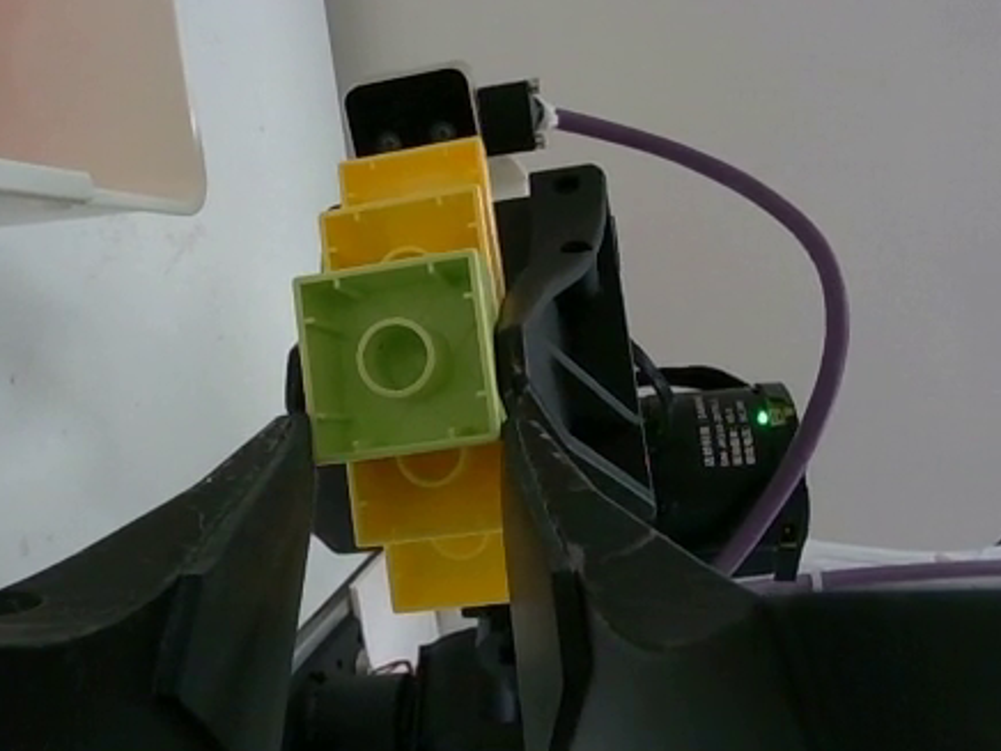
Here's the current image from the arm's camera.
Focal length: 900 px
With fingers that open to 2 inches, is the green brick located at (x=396, y=336) narrow enough for the gripper to close around it?
yep
If the green brick located at (x=396, y=336) were slid to the yellow brick located at (x=428, y=497), which way would it move in the image, down or up?
down
